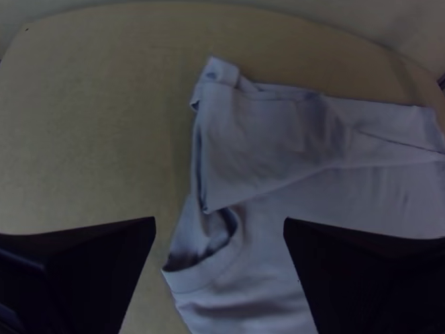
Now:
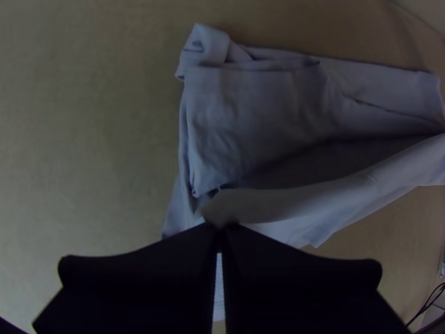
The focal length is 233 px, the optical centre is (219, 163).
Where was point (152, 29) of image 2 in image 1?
[170, 67]
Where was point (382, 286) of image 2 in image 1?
hidden
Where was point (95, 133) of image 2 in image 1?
[109, 152]
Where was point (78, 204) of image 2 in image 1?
[82, 218]
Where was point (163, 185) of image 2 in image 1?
[172, 207]
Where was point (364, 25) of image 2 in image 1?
[362, 68]
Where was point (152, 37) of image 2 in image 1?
[169, 73]
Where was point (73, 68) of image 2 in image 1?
[95, 93]
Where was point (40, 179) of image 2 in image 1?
[47, 189]
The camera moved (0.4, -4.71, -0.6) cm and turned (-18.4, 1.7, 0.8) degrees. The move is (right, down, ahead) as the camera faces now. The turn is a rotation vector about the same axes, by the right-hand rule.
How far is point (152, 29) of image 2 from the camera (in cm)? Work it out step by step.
Same point in image 1: (170, 67)
Lens distortion: too large to triangulate
Depth by eye ~ 22.2 cm
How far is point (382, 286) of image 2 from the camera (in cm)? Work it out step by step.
Same point in image 1: hidden, so can't triangulate
Depth by eye ~ 26.9 cm
